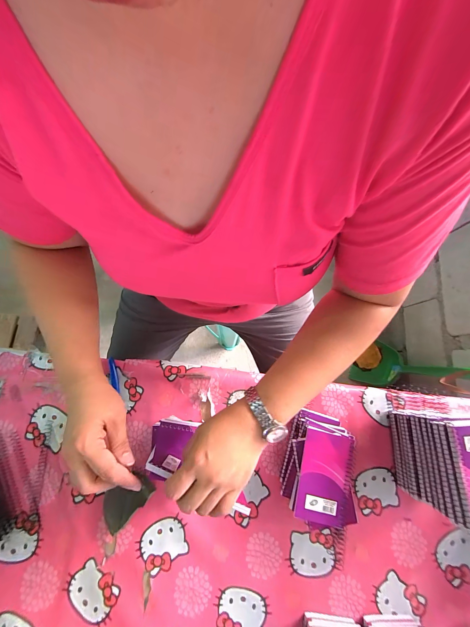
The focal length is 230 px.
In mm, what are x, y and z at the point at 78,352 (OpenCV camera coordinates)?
(-204, 51, 304)

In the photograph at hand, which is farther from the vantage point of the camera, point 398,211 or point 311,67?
point 398,211

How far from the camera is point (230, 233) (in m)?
0.213

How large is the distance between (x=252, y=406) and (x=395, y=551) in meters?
0.424

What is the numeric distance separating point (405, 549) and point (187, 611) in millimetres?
385

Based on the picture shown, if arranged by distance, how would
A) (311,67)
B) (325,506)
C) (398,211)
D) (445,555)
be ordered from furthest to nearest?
(445,555)
(325,506)
(398,211)
(311,67)

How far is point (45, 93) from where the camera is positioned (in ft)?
0.476

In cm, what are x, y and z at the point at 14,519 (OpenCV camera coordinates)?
(-37.9, 35.4, 40.2)

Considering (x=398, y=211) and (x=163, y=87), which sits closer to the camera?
(x=163, y=87)

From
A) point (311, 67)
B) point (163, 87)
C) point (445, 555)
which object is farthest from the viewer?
point (445, 555)

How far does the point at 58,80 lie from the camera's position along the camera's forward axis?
0.469ft

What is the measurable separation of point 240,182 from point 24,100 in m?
0.142

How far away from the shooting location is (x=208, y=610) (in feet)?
1.265

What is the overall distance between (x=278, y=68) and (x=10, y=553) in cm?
72.6

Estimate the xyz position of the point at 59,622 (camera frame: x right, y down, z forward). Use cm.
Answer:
(-28.1, 49.5, 37.4)

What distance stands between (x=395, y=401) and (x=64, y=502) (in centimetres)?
63.4

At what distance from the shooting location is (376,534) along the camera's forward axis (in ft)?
1.362

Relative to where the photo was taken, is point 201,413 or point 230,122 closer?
point 230,122

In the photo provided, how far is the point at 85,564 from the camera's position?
0.395 meters

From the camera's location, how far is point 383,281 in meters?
0.242

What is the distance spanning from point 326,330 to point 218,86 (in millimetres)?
254

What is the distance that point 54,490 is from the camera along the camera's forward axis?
1.362 feet

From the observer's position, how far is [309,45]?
0.395ft
